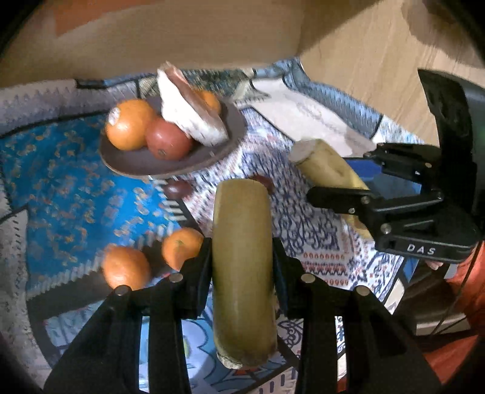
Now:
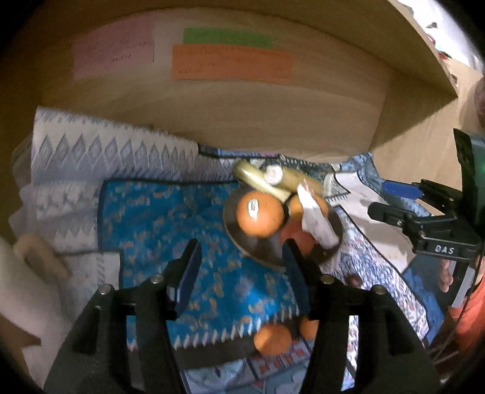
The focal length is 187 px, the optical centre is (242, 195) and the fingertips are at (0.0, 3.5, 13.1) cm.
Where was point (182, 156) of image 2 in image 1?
[56, 94]
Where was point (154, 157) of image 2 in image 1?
[27, 103]
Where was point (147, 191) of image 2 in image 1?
[30, 137]
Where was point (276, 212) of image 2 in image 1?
[138, 113]
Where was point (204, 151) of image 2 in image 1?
[84, 84]
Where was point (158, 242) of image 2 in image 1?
[51, 185]
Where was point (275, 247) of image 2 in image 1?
[148, 156]
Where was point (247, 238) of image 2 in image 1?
[122, 155]
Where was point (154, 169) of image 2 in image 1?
[30, 114]
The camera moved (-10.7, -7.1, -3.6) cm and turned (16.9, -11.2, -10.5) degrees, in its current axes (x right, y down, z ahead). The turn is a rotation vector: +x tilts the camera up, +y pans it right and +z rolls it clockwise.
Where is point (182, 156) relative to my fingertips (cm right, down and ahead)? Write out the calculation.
Same point in image 1: (56, 94)
Lens distortion: too large to triangulate
Estimated depth ≈ 23.1 cm
Right of the camera ≈ -7.8 cm
Down from the camera ≈ -5.1 cm
Offset = (right, down, depth) − fingertips = (-7.8, -5.1, 23.1) − (0.0, 3.5, 13.1) = (-7.8, -8.6, 10.0) cm
Would the fingertips close on that exact spot? no
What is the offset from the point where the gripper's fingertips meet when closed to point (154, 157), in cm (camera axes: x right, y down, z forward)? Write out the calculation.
Same point in image 1: (27, 103)
Lens distortion: too large to triangulate
Estimated depth ≈ 18.9 cm
Right of the camera ≈ -9.8 cm
Down from the camera ≈ -4.3 cm
Offset = (right, down, depth) − fingertips = (-9.8, -4.3, 18.9) − (0.0, 3.5, 13.1) = (-9.8, -7.8, 5.8) cm
Would the fingertips close on that exact spot? no
